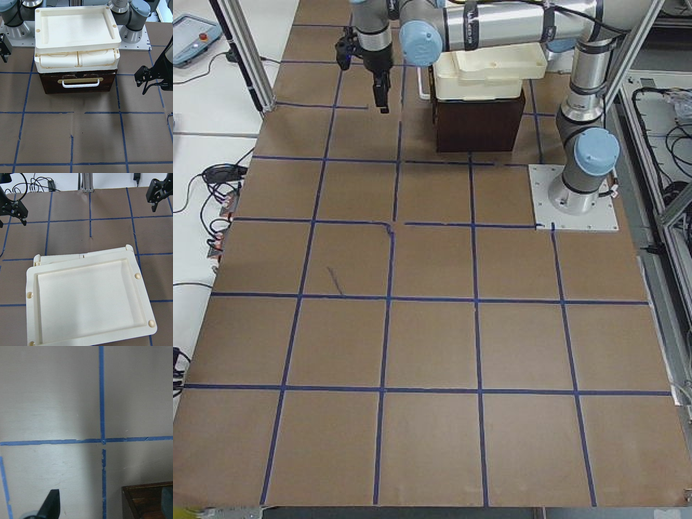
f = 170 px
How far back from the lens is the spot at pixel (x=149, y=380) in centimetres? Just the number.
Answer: 39.4
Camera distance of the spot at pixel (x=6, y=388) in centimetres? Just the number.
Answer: 40.4
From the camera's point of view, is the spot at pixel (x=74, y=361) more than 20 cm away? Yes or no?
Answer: Yes
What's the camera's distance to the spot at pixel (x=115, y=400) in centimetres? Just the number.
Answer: 40.5
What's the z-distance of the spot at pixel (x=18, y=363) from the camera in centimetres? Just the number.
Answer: 39.2
